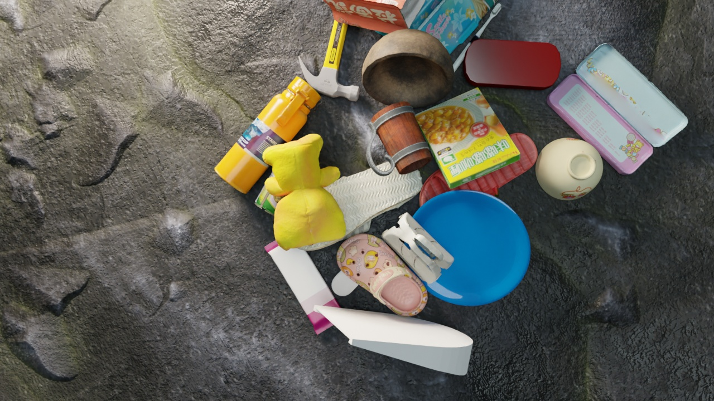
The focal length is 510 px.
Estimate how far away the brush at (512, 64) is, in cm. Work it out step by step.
Opposite edges: (463, 61), (561, 67)
True span parallel to the image plane ≈ 18.2 cm
Span in pixels = √((561 − 463)² + (67 − 61)²) = 98 px
Depth = focal length × true span ÷ span in pixels = 510 × 18.2 ÷ 98 = 94.7 cm
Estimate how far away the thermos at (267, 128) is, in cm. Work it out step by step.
Opposite edges: (310, 85), (228, 184)
True span parallel to the image plane ≈ 23.8 cm
Span in pixels = √((310 − 228)² + (184 − 85)²) = 129 px
Depth = focal length × true span ÷ span in pixels = 510 × 23.8 ÷ 129 = 94.1 cm
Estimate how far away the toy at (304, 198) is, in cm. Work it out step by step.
Opposite edges: (295, 140), (315, 243)
True span parallel to the image plane ≈ 18.3 cm
Span in pixels = √((315 − 295)² + (243 − 140)²) = 105 px
Depth = focal length × true span ÷ span in pixels = 510 × 18.3 ÷ 105 = 88.9 cm
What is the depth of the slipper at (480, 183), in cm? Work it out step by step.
Opposite edges: (419, 206), (536, 148)
True span parallel to the image plane ≈ 24.1 cm
Span in pixels = √((536 − 419)² + (206 − 148)²) = 131 px
Depth = focal length × true span ÷ span in pixels = 510 × 24.1 ÷ 131 = 93.8 cm
